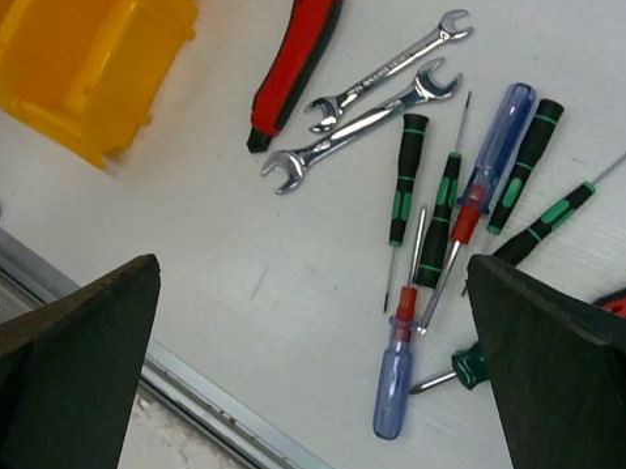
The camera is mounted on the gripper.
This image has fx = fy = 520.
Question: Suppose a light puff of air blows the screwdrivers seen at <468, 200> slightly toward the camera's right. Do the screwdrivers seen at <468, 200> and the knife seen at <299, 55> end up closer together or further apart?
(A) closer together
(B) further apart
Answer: (B)

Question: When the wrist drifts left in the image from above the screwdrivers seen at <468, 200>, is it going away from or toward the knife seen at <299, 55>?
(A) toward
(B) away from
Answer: (A)

